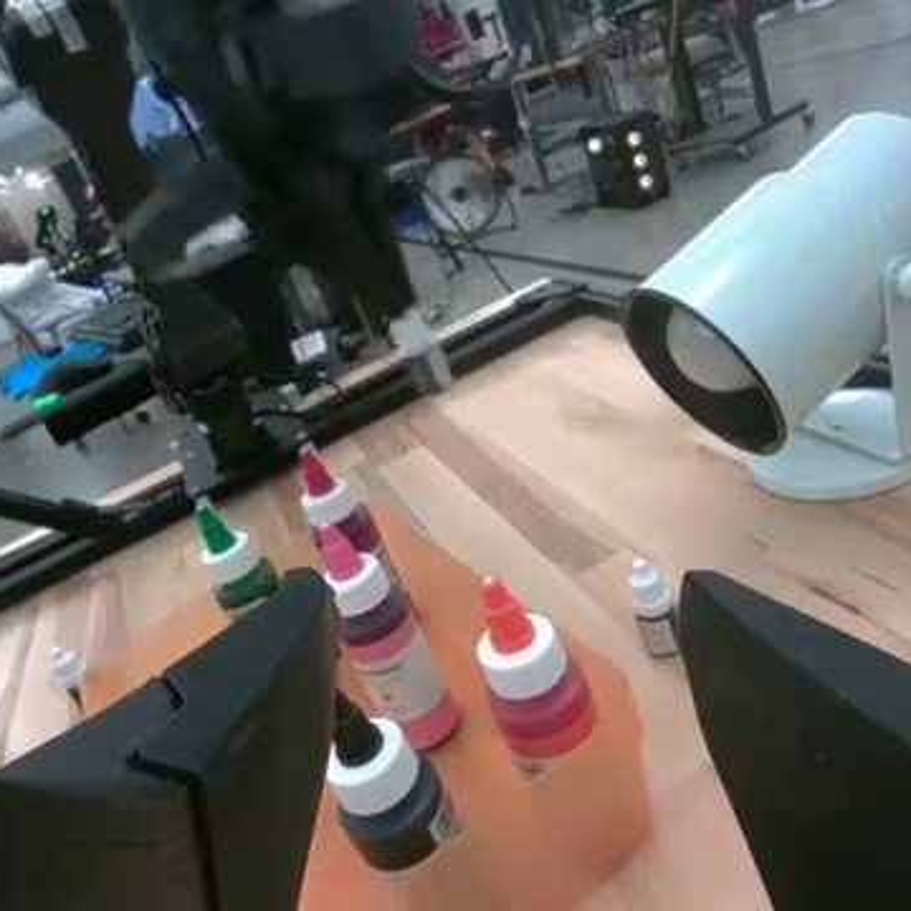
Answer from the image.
To extend this photo's scene beyond the white cylinder seen at 752,317, continuing away from the gripper, should I add canvas on the left or right edge?
Right.
Which direction, left or right, must x grow across the image so that the black-tipped bottle seen at 398,818 gets a larger x than the white cylinder seen at 752,317?
Left.
